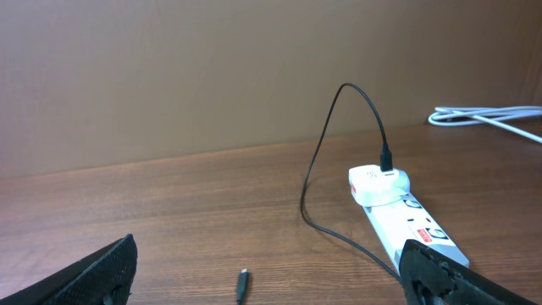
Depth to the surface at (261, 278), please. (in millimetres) I'd say 308 millimetres.
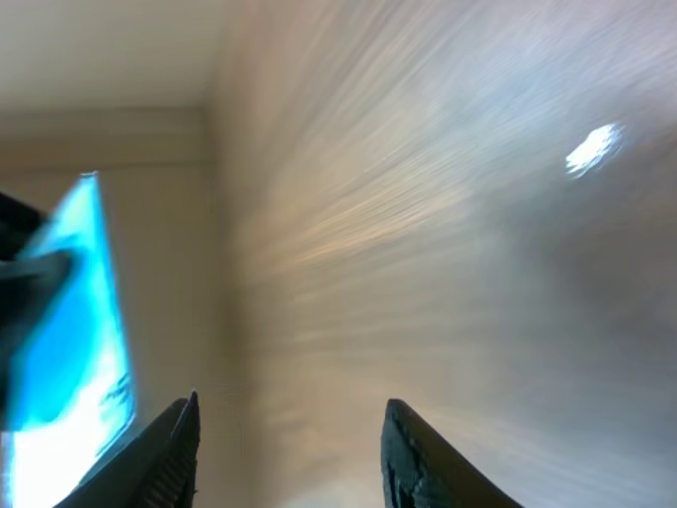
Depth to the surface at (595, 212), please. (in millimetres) I'd say 218 millimetres.
